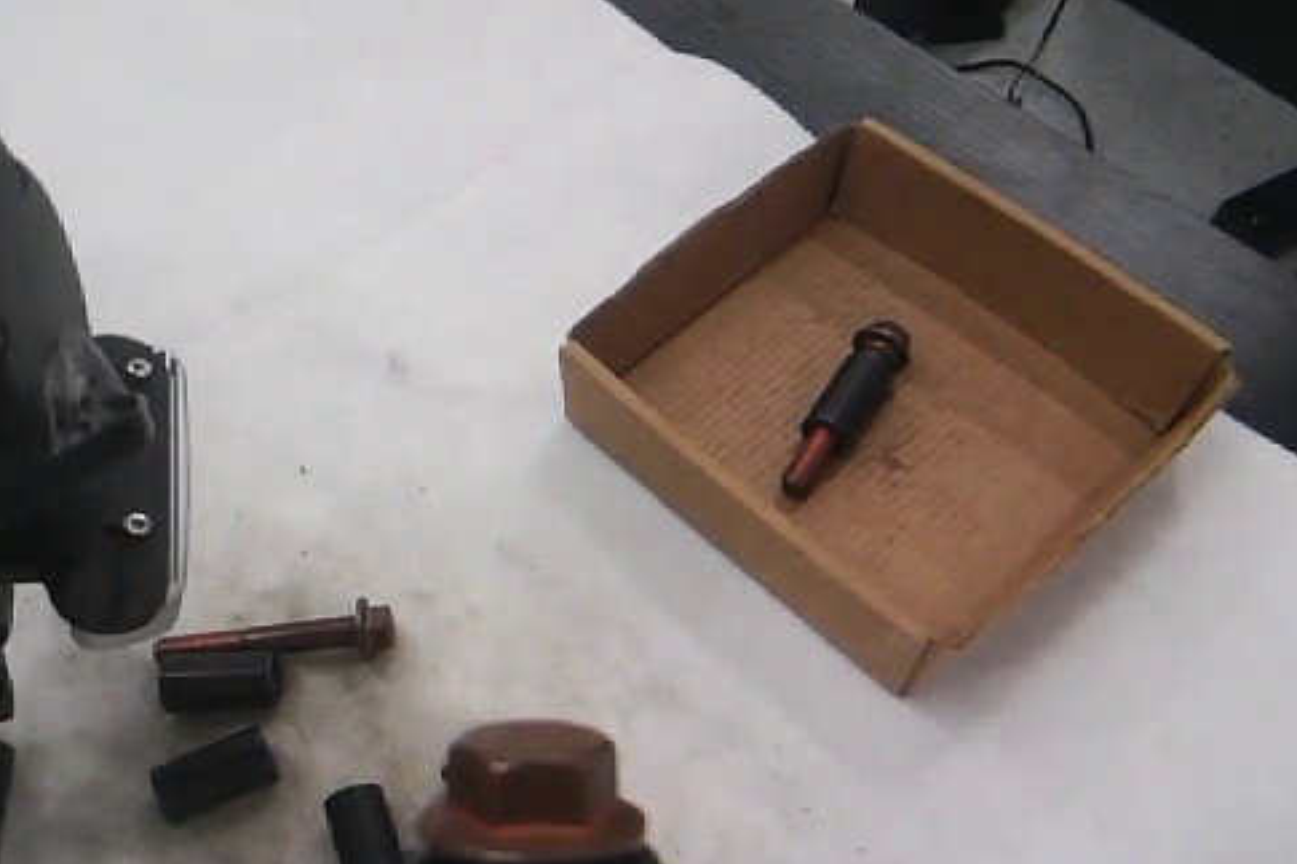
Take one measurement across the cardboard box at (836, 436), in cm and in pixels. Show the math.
Actual size ~ 15.8 cm
Opposite edges: (734, 557), (1028, 214)
Size in the image = sqrt((1028 - 734)**2 + (557 - 214)**2) = 452 px
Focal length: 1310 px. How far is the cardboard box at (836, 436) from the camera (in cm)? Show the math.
Distance from the camera = focal length * actual size / size in the image = 1310 * 15.8 / 452 = 45.8 cm
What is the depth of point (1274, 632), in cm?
41.7
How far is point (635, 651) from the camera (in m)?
0.416
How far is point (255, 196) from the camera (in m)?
0.513
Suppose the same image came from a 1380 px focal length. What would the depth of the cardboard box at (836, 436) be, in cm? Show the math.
Distance from the camera = focal length * actual size / size in the image = 1380 * 15.8 / 452 = 48.2 cm
